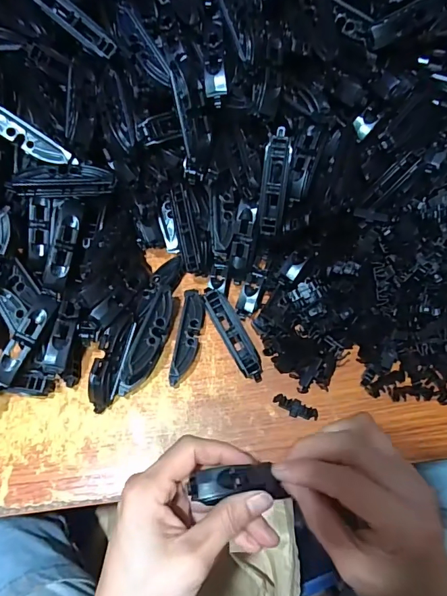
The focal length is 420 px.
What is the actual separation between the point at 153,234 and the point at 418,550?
288mm

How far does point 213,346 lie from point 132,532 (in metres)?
0.162

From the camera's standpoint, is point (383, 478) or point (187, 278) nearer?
point (383, 478)

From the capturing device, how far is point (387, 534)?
20.5 centimetres

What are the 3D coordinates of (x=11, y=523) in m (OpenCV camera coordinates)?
(-0.231, 0.246, 0.456)

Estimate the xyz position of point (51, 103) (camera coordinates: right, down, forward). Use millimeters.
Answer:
(-136, -154, 331)

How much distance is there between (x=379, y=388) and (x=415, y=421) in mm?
36

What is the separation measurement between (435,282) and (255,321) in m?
0.147

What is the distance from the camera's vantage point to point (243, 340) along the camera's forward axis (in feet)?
1.126

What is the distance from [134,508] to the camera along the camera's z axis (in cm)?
22.5

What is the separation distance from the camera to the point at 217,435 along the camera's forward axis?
12.81 inches

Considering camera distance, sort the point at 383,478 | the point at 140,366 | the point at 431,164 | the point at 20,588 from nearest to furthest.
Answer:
the point at 383,478
the point at 140,366
the point at 431,164
the point at 20,588

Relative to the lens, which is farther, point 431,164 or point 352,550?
point 431,164

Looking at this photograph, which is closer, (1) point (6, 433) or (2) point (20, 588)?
(1) point (6, 433)

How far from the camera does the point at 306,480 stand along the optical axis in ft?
0.754

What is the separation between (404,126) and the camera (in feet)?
1.080

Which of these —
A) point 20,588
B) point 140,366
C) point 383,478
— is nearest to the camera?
point 383,478

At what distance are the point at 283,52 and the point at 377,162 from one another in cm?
11.2

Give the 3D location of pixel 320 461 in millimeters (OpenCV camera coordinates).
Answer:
(54, 91, 232)

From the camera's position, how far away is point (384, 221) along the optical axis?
32.9cm

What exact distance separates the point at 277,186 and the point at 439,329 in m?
0.169

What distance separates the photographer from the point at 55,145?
324 mm

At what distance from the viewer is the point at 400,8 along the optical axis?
0.334 m
